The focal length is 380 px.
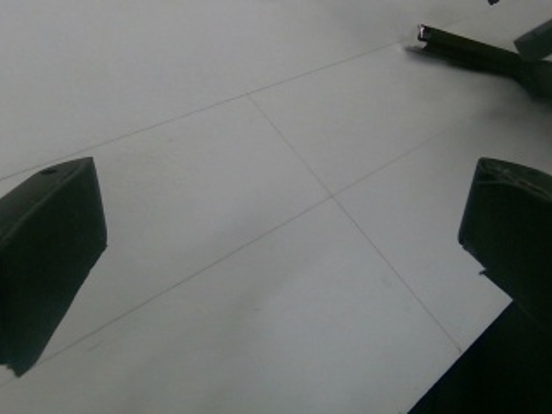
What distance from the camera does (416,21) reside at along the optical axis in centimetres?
35.6

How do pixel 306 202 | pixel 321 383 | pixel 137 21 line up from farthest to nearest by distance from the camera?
pixel 137 21 → pixel 306 202 → pixel 321 383

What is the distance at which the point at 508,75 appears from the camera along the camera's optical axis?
0.34 meters

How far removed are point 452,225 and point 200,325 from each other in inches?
6.57

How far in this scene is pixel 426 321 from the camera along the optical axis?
20.1 cm

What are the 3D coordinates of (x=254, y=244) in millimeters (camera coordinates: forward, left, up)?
(199, 12, -20)

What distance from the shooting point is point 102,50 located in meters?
0.24

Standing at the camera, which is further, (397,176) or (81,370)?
(397,176)

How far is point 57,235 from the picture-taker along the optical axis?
0.228 ft

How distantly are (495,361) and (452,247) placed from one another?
0.214 feet

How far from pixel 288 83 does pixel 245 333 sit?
0.18m

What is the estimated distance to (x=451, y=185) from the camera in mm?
258

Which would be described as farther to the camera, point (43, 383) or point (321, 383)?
point (321, 383)

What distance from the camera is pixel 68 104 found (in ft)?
0.70

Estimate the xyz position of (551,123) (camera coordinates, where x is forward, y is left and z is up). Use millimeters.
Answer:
(324, -232, 71)

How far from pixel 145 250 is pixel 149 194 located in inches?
1.31

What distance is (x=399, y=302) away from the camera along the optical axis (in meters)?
0.20
